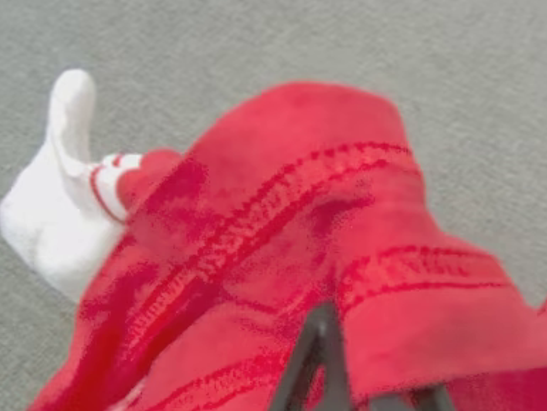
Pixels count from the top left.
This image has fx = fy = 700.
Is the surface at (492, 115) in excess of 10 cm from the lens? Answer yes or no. yes
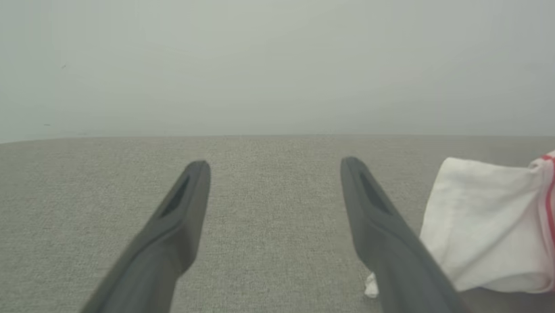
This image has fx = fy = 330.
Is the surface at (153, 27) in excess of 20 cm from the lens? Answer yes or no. yes
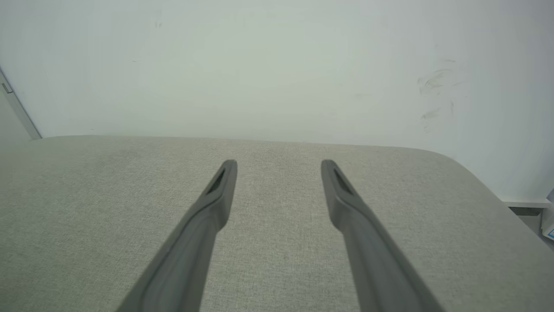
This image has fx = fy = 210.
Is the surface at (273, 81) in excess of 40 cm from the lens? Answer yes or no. yes
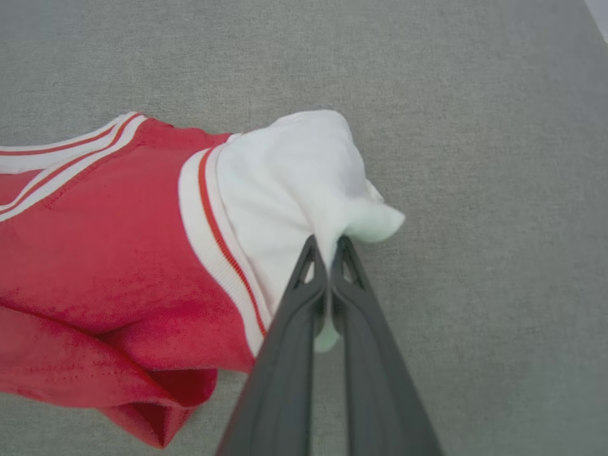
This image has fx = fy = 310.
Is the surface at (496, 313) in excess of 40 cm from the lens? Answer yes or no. no
